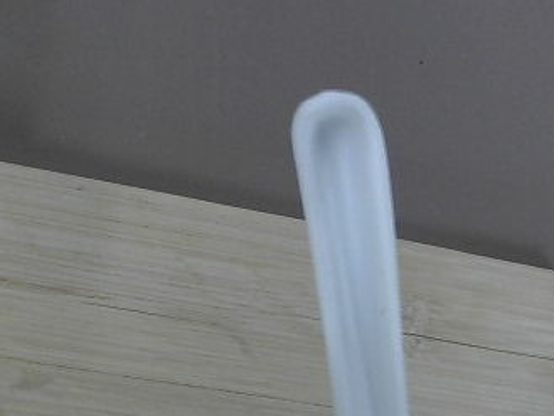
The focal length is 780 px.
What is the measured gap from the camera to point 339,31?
298 millimetres

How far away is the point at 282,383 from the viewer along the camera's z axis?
27.8cm

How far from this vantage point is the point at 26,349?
268mm

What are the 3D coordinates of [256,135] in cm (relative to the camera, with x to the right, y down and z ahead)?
(-0.7, -2.7, 29.4)

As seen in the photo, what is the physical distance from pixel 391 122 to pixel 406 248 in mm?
50

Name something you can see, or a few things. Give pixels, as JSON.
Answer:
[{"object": "white spoon", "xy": [364, 364]}]

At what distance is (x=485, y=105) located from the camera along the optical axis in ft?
1.001

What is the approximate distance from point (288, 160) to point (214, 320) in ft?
0.216

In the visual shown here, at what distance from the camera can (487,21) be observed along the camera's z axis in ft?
1.001

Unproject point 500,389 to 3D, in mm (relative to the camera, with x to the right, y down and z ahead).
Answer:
(84, 69, 289)

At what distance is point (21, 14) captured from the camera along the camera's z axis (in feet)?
0.929

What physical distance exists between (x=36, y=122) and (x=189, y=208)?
6.2cm

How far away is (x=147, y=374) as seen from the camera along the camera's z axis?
10.74 inches

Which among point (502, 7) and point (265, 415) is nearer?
point (265, 415)

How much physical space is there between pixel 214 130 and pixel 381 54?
7.0cm

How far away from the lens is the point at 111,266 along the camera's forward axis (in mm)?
272

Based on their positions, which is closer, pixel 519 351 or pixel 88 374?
pixel 88 374
